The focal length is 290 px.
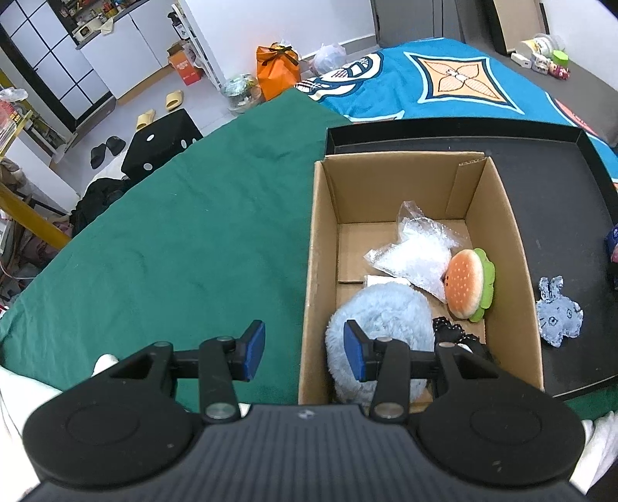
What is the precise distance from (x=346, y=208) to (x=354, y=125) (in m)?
0.14

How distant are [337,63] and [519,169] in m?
1.15

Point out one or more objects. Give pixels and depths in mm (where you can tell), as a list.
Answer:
- fluffy blue ball [381,309]: 179 mm
- clear plastic bag [417,253]
- plush burger [469,284]: 203 mm
- green cloth [174,239]: 384 mm
- cardboard box [319,239]: 211 mm

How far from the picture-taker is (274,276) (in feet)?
1.04

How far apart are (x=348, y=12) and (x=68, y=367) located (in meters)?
1.79

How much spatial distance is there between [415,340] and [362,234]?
15.1cm

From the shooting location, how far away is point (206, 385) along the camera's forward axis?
0.07 m

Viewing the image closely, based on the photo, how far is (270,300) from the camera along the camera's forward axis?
30.5 centimetres

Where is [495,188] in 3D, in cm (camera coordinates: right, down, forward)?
(15.5, -5.6, 19.1)

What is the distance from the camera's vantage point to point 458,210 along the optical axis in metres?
0.27

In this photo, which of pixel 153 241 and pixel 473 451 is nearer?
pixel 473 451

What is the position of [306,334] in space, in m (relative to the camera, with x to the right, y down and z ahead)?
(0.001, 0.046, 0.169)

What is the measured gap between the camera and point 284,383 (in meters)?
0.26

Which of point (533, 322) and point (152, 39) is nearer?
point (533, 322)

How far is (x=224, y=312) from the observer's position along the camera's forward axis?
12.33 inches

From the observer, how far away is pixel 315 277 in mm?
194

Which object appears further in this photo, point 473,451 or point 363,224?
point 363,224

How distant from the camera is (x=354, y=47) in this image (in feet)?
4.23
